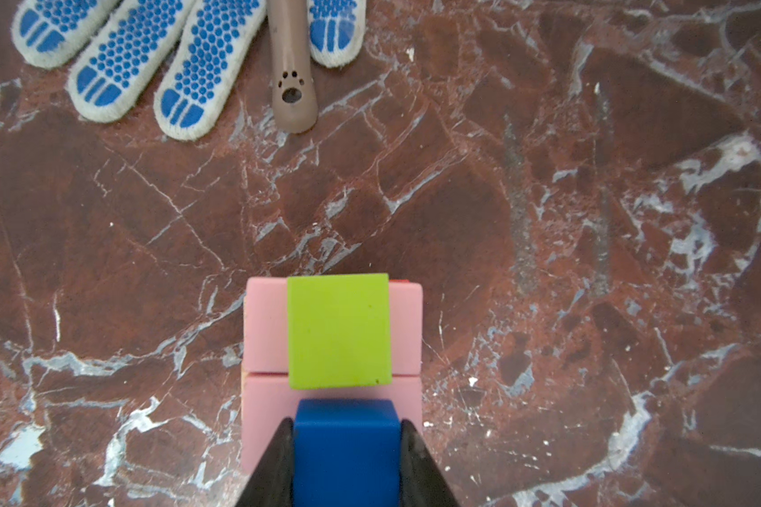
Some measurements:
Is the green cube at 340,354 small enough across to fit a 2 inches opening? Yes.
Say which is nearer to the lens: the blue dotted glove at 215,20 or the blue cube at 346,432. The blue cube is nearer the lens.
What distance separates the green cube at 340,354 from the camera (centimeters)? Estimated at 9 centimeters.
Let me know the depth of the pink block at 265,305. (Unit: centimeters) Depth: 10 centimeters.
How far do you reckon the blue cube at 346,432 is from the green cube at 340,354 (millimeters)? Around 20 millimeters, point to point.
